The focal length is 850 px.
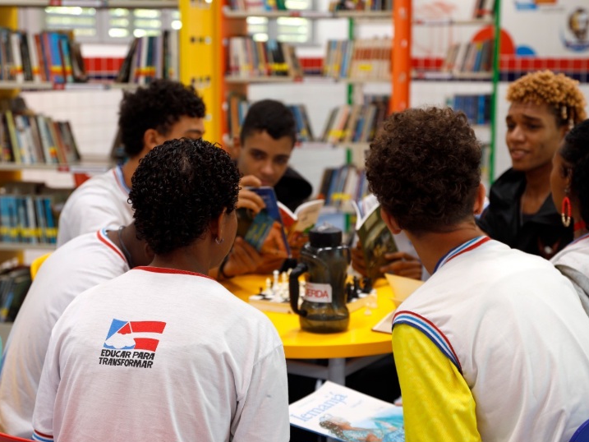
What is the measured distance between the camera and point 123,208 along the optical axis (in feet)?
9.66

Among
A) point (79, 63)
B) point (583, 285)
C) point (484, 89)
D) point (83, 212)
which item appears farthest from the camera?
point (484, 89)

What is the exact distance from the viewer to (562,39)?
26.5 feet

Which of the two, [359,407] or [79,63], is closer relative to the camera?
[359,407]

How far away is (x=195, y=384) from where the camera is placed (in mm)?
1455

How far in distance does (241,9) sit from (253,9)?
8cm

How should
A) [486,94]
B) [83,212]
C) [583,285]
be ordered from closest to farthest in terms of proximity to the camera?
[583,285], [83,212], [486,94]

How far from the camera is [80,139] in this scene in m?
6.60

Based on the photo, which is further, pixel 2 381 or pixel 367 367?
pixel 367 367

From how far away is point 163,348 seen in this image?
1455mm

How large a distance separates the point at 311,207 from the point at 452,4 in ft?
19.8

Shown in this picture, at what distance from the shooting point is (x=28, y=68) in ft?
16.0

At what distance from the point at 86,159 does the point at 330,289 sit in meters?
3.15

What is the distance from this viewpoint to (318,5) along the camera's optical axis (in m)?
9.22

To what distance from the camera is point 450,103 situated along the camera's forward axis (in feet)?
21.8

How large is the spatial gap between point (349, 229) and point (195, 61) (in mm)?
2303

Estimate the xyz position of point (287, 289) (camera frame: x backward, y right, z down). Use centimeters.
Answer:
(-276, -2, 22)

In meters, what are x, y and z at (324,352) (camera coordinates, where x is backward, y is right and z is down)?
(-2.27, 0.08, 0.35)

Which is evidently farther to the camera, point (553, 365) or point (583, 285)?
point (583, 285)

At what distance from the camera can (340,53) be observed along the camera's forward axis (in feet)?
19.7

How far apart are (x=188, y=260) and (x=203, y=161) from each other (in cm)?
19

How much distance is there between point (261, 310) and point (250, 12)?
3.34 m

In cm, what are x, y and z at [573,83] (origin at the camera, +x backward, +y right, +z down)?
(-310, 102, -50)
